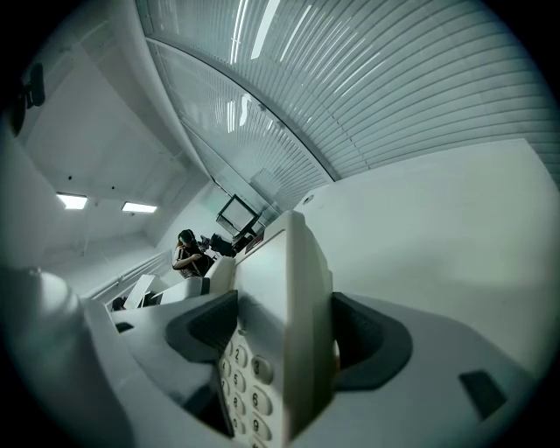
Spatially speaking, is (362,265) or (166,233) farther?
(166,233)

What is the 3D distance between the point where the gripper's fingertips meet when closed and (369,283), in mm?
167

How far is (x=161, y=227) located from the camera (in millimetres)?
3541

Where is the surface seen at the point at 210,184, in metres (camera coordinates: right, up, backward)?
(-2.388, 1.367, -4.034)

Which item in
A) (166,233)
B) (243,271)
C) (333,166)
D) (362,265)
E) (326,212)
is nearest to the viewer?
(243,271)

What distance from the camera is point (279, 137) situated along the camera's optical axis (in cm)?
59.7

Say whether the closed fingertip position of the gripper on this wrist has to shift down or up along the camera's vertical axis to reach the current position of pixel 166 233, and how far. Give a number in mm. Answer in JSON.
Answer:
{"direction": "down", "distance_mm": 228}

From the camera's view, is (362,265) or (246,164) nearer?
(362,265)

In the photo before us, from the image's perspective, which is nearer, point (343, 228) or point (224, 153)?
point (343, 228)

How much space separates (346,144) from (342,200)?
0.212m

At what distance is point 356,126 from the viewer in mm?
330

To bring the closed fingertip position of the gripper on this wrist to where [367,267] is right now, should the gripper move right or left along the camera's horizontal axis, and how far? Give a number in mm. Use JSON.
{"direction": "right", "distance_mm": 156}

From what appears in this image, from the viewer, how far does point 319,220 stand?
0.452 metres

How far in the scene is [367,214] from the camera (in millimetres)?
289

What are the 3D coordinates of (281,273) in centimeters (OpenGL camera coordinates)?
(0.0, -3.0, -8.0)

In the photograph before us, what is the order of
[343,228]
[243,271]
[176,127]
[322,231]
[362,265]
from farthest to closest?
1. [176,127]
2. [322,231]
3. [343,228]
4. [362,265]
5. [243,271]

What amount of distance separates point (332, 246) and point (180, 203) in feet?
16.213

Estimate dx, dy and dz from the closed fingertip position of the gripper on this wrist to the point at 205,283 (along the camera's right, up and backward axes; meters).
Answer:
(-0.070, -0.007, -0.009)

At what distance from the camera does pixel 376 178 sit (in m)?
0.352

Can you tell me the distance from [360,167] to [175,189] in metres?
5.082

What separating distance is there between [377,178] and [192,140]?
2.531 meters

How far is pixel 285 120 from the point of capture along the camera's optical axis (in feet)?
1.568

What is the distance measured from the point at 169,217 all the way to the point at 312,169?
16.110ft

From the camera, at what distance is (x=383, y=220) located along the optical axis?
0.783ft

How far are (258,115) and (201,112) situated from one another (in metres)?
0.744

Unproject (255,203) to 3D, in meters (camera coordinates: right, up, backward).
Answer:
(-0.443, 0.358, -2.176)

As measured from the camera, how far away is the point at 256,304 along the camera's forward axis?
87 mm
